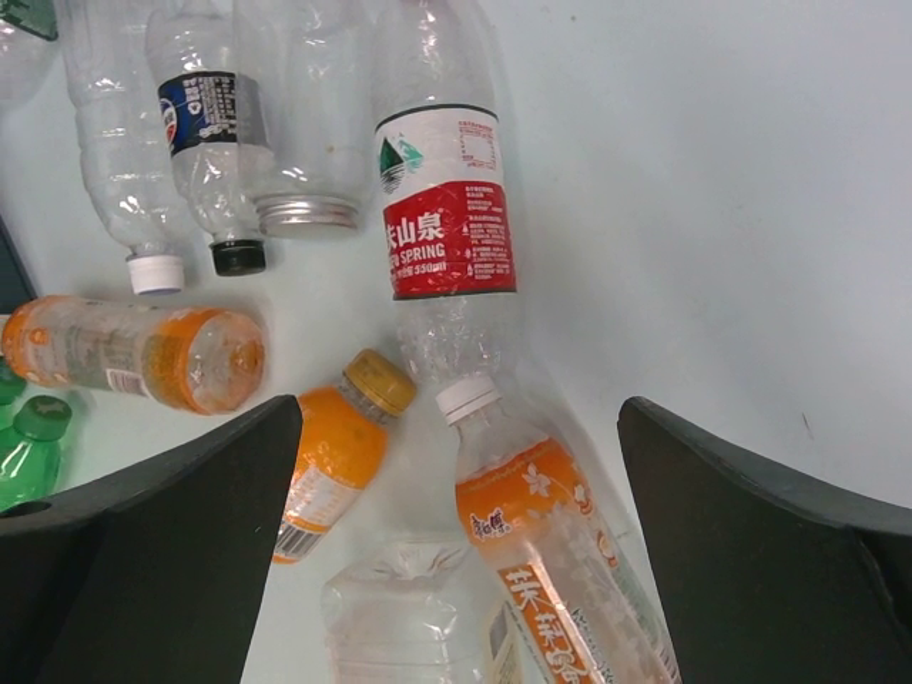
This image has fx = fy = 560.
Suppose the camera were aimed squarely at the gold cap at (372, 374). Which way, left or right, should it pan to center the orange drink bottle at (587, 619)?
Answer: right
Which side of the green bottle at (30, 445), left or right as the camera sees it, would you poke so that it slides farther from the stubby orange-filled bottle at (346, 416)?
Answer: right
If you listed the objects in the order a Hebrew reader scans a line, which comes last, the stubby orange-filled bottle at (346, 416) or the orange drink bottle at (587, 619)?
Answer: the stubby orange-filled bottle
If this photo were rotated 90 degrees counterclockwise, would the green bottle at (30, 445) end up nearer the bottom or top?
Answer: bottom
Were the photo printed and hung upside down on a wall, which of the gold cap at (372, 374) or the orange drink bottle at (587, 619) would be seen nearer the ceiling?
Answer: the orange drink bottle
